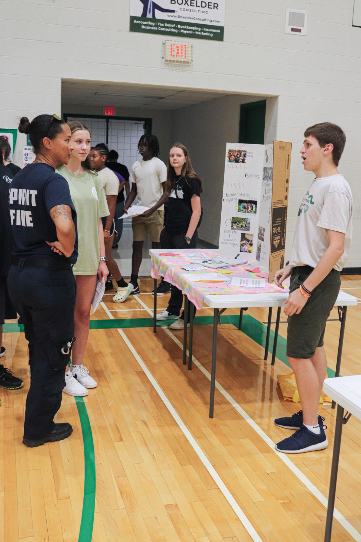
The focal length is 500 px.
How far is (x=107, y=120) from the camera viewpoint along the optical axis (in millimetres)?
12250

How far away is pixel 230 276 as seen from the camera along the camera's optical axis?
345cm

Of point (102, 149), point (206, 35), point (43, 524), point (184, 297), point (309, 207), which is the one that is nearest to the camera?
point (43, 524)

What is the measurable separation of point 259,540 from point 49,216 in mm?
1664

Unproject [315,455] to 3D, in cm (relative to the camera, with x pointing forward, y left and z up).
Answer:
(267, -72, -99)

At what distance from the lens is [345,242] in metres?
2.46

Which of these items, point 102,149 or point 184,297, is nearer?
point 184,297

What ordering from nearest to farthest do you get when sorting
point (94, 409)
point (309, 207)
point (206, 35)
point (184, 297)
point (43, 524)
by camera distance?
point (43, 524), point (309, 207), point (94, 409), point (184, 297), point (206, 35)

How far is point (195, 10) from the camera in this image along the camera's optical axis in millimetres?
6023

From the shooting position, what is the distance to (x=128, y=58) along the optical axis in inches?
231

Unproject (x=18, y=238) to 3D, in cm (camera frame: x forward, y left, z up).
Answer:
(239, 78, 16)

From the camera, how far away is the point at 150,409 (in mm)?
3119

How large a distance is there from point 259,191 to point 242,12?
3530 mm

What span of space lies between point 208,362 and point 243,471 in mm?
1447

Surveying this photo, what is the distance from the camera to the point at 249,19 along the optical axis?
6242mm

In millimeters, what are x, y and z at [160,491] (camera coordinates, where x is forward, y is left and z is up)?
(2316, 92, -1023)

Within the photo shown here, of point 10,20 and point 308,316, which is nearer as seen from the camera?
point 308,316

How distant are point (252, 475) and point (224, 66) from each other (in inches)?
205

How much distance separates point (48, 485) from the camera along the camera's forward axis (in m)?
2.33

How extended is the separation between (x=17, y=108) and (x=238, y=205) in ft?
10.2

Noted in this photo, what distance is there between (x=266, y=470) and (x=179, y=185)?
8.77 ft

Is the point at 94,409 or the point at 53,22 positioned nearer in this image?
the point at 94,409

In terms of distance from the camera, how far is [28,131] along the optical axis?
2.46 m
